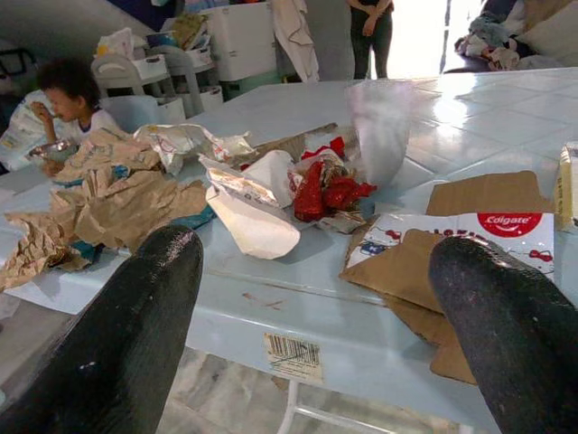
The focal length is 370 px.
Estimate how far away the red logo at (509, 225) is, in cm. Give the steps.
True span ≈ 1.6 cm
Endpoints: (509, 213), (509, 237)
Span in the image = 237 - 213 = 24 px
Depth = focal length × true span / span in the image = 370 × 1.6 / 24 = 24.7 cm
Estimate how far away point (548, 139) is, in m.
0.40
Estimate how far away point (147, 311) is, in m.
0.07
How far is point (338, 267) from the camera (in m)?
0.24
